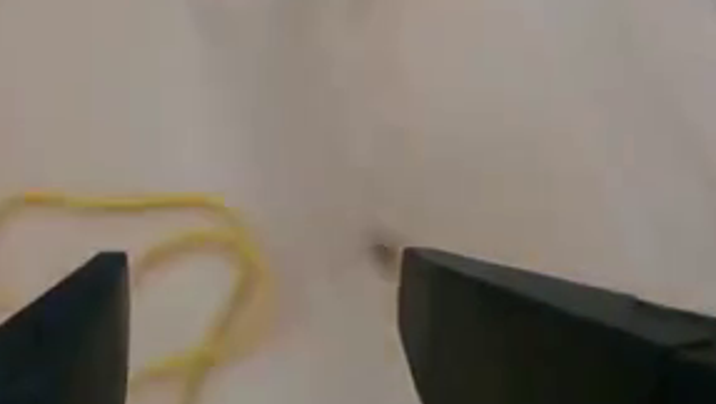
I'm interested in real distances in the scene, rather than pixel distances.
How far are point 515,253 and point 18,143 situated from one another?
131 millimetres

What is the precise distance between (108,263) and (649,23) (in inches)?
6.36

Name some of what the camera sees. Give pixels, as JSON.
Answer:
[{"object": "yellow rubber band", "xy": [243, 290]}]

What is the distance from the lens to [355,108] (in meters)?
0.208

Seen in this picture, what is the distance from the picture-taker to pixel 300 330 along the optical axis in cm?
18.3

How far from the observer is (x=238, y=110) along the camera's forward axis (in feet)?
0.688

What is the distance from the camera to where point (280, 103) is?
0.210m

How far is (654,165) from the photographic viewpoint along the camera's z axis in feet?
0.643

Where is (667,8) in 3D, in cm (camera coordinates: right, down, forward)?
(7.4, -4.8, 21.5)

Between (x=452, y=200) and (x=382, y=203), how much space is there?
0.052 ft

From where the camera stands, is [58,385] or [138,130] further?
[138,130]

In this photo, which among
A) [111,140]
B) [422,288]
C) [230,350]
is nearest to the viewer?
[422,288]

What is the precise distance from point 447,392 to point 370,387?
8.5 cm

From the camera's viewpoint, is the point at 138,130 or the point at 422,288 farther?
the point at 138,130

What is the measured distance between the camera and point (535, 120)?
0.203 meters

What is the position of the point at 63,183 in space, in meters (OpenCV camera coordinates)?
(-0.077, -0.005, 0.203)

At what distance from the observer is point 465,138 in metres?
0.202

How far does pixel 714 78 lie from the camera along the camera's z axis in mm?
205
